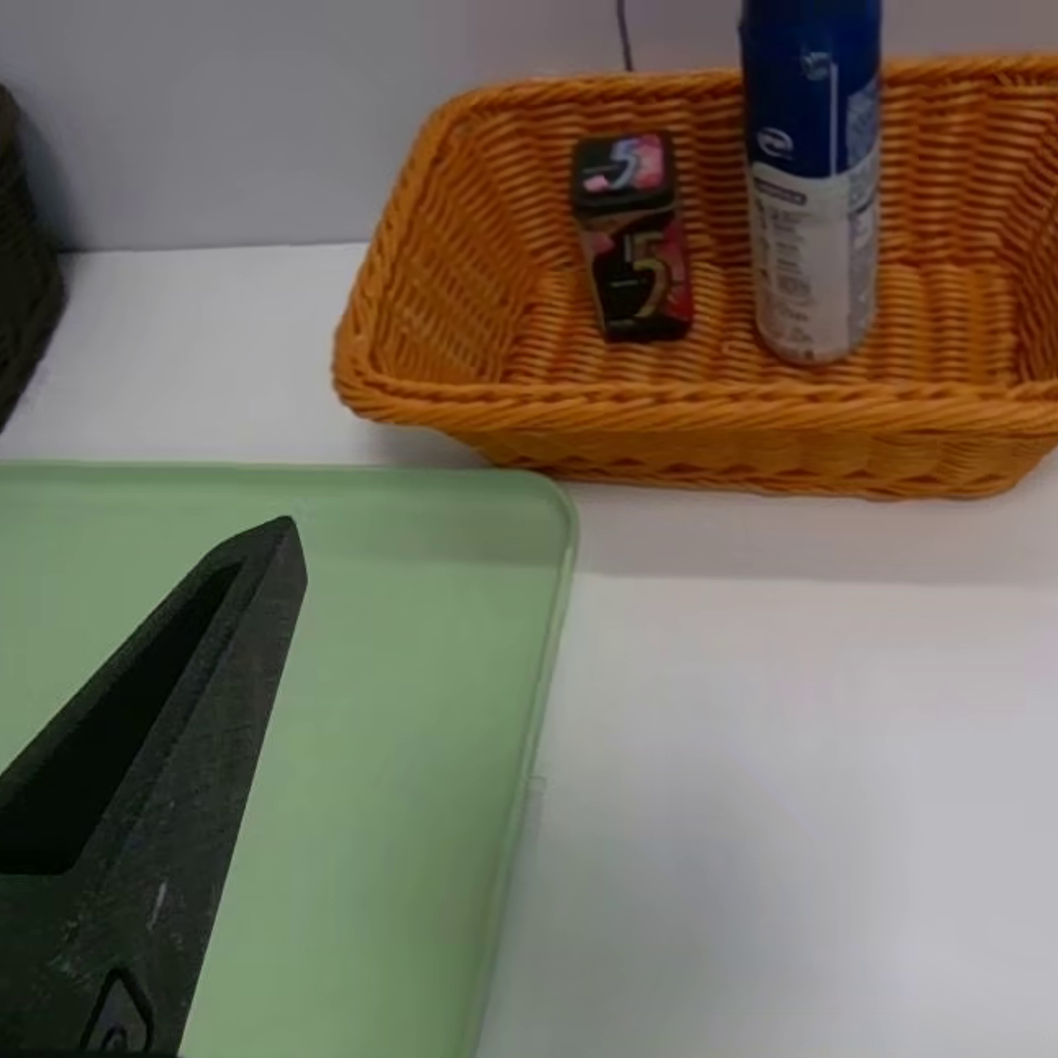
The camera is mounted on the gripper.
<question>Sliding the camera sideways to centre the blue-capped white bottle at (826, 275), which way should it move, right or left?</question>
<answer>Right.</answer>
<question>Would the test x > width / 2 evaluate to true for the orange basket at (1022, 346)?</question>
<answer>Yes.</answer>
